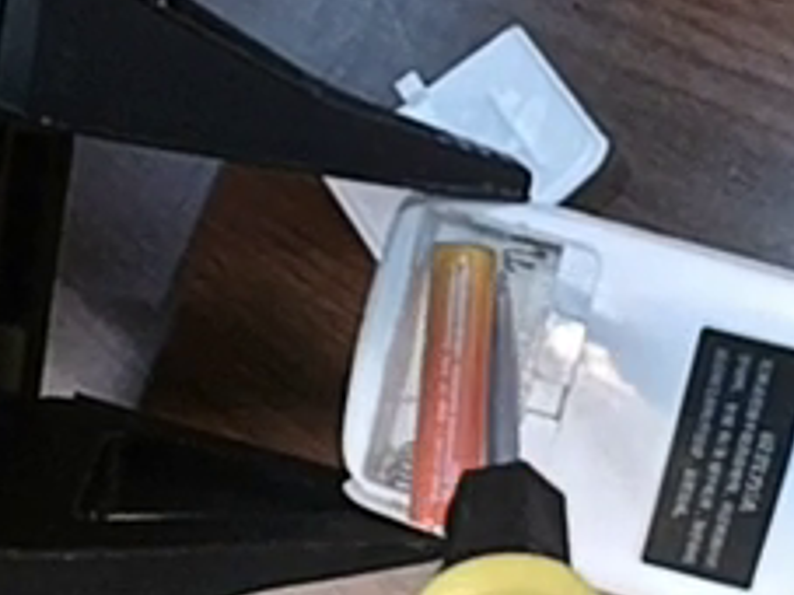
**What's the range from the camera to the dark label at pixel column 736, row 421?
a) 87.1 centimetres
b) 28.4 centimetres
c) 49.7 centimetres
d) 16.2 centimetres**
d

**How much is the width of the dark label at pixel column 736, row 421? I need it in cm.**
1.7 centimetres.

